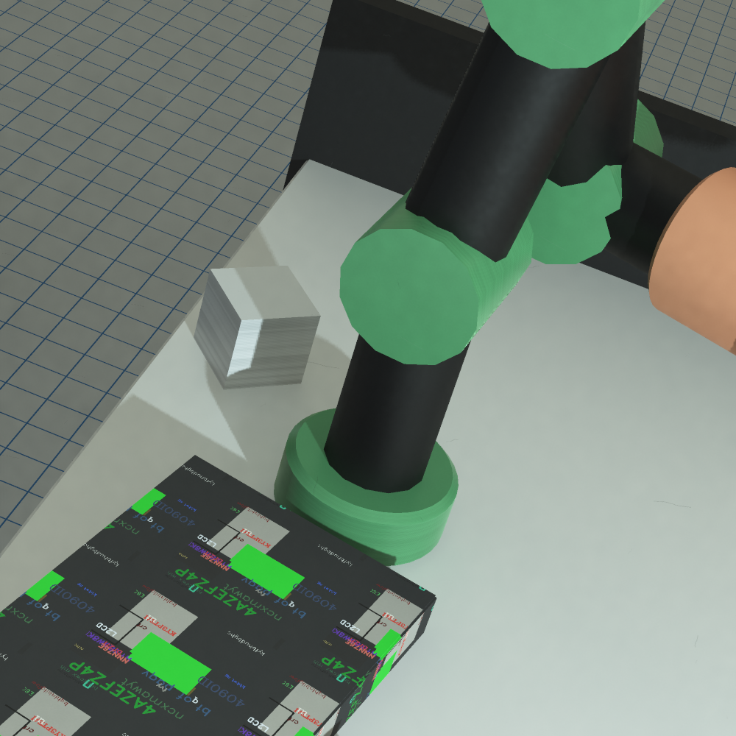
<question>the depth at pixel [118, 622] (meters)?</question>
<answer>In this image, the depth of pixel [118, 622] is roughly 0.775 m.</answer>
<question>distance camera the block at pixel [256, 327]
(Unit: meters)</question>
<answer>The depth of the block at pixel [256, 327] is 0.946 m.</answer>
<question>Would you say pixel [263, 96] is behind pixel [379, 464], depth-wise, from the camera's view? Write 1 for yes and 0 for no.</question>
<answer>1</answer>
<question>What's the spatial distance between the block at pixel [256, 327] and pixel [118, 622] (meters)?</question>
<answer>The distance from the block at pixel [256, 327] to pixel [118, 622] is 0.220 m.</answer>
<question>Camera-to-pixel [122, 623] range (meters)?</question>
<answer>Looking through the camera, pixel [122, 623] is about 0.775 m away.</answer>
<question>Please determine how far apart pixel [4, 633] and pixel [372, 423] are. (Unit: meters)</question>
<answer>The segment joining pixel [4, 633] and pixel [372, 423] has a length of 0.200 m.</answer>
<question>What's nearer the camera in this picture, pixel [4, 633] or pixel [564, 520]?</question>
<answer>In the comparison between pixel [4, 633] and pixel [564, 520], the closer to the camera is pixel [4, 633].</answer>
